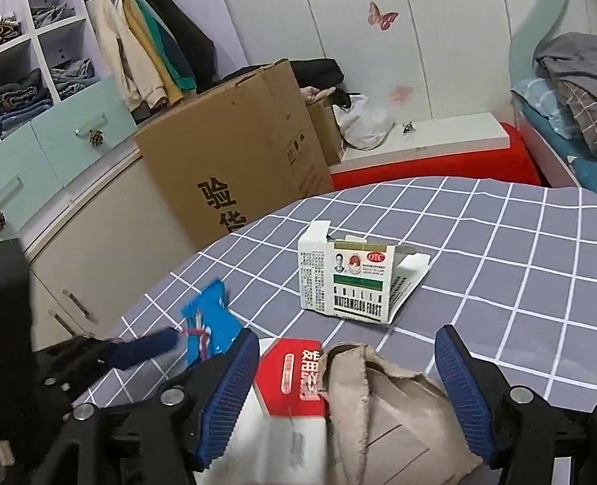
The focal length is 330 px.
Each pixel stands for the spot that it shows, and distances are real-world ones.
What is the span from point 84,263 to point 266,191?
0.548m

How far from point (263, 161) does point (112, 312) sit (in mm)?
596

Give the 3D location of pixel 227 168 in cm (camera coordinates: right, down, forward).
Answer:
(-19.7, -20.0, 86.5)

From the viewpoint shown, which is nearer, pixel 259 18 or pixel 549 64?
pixel 549 64

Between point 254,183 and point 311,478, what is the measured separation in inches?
32.25

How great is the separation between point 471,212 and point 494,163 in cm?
89.9

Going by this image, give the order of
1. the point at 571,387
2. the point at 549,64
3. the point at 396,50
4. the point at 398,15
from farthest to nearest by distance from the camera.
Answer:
the point at 396,50
the point at 398,15
the point at 549,64
the point at 571,387

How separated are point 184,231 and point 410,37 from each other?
44.61 inches

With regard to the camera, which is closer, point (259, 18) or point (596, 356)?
point (596, 356)

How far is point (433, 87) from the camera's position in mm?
1163

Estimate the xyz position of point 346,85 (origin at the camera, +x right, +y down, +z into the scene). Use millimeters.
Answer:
(188, -674, 1276)

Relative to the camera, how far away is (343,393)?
0.437 feet

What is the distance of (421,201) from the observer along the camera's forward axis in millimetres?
273

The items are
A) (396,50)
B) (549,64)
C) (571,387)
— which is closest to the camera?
(571,387)

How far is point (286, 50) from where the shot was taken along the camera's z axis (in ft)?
4.067

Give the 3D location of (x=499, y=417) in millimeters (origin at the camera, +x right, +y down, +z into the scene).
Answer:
(48, 43, 60)

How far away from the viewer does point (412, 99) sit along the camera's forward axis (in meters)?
1.229

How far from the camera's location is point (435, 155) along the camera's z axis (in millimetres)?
1046

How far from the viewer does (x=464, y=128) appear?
3.516ft

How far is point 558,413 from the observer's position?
55 mm

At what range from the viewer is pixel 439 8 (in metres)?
0.939

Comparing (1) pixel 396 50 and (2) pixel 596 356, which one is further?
(1) pixel 396 50

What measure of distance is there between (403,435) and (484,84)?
139.7cm
